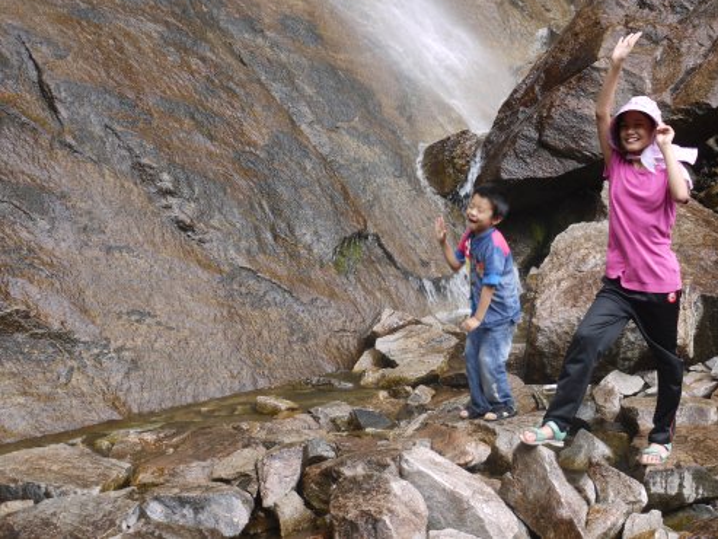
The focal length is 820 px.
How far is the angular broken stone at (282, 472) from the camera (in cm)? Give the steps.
Endpoints: (272, 448), (272, 508)
Actual span ≈ 32.8 cm
Span in the image = 508 - 448 = 60 px
Distance = focal length · actual span / span in the image = 820 · 32.8 / 60 = 448.3 cm
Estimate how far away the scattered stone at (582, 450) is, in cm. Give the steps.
Endpoints: (596, 436), (566, 470)
Actual span ≈ 24.5 cm
Span in the image = √((596 - 566)² + (470 - 436)²) = 45 px
Distance = focal length · actual span / span in the image = 820 · 24.5 / 45 = 446.4 cm
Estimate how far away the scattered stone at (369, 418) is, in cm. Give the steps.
Endpoints: (351, 419), (392, 419)
Actual span ≈ 29.3 cm
Span in the image = 392 - 351 = 41 px
Distance = focal length · actual span / span in the image = 820 · 29.3 / 41 = 586.0 cm
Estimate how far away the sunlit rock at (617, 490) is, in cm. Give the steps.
Endpoints: (588, 476), (646, 491)
Actual span ≈ 29.6 cm
Span in the image = √((646 - 588)² + (491 - 476)²) = 60 px
Distance = focal length · actual span / span in the image = 820 · 29.6 / 60 = 404.5 cm
